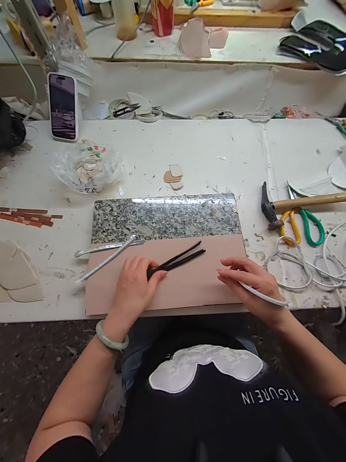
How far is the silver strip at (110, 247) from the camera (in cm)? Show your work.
Opposite edges: (76, 284), (144, 240)
Actual size parallel to the image plane ≈ 19.2 cm
Apparent size = sqrt((144 - 76)^2 + (284 - 240)^2) = 81 px
Focal length ≈ 170 px
Depth = focal length * actual size / apparent size = 170 * 19.2 / 81 = 40.3 cm
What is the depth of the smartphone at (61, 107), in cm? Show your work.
Opposite edges: (61, 74), (66, 141)
Actual size parallel to the image plane ≈ 20.3 cm
Apparent size = sqrt((66 - 61)^2 + (141 - 74)^2) = 67 px
Depth = focal length * actual size / apparent size = 170 * 20.3 / 67 = 51.5 cm
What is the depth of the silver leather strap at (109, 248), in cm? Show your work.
Opposite edges: (74, 255), (145, 240)
Actual size parallel to the image plane ≈ 17.5 cm
Apparent size = sqrt((145 - 74)^2 + (255 - 240)^2) = 73 px
Depth = focal length * actual size / apparent size = 170 * 17.5 / 73 = 40.8 cm
